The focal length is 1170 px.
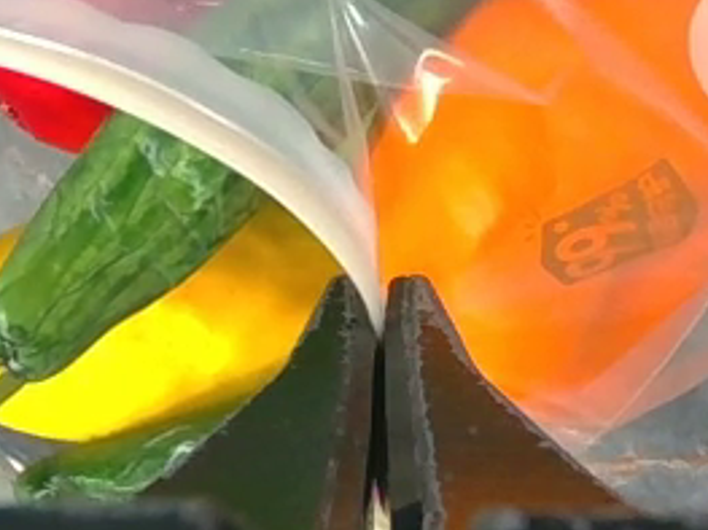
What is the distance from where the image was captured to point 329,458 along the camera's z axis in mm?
89

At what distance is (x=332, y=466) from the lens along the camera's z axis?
0.09 metres

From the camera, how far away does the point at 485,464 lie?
0.287 ft

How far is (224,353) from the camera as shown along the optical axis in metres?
0.17

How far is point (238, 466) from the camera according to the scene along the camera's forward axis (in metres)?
0.09

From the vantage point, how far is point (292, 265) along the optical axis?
0.543 feet

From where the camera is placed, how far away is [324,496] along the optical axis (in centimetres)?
8.2
